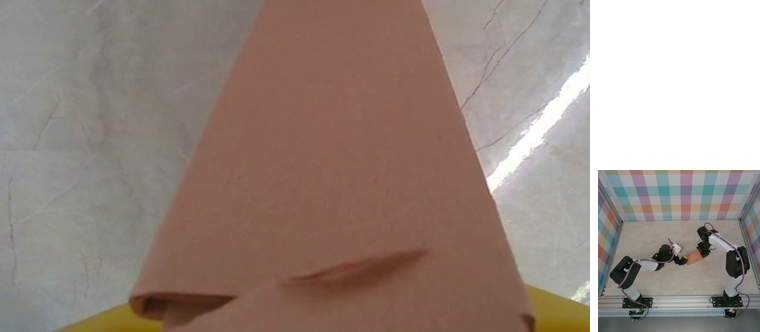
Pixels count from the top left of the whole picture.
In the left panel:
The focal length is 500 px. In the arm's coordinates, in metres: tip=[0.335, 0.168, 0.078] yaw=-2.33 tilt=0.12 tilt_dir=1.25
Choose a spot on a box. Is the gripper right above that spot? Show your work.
Box: pixel (331, 170)
Spot straight below the gripper: (368, 110)
Offset right in the picture ~ -0.001 m
Offset up in the picture ~ 0.033 m, ignoring height (the point only appears below the landing spot because of the viewpoint)
Picture right, in the arm's axes = (cos(yaw), sin(yaw)) = (cos(-2.33), sin(-2.33)) = (-0.688, -0.725)
Picture up, in the arm's axes = (-sin(yaw), cos(yaw)) = (0.725, -0.688)
Move = offset right * picture right + offset up * picture up = -0.001 * (-0.688, -0.725) + 0.033 * (0.725, -0.688) = (0.025, -0.022) m
Goal = tip + move = (0.335, 0.168) + (0.025, -0.022) = (0.360, 0.146) m
Length of the move = sqrt(0.025**2 + (-0.022)**2) = 0.033 m
Lined up (within 0.02 m)? 0.033 >= 0.02, so no
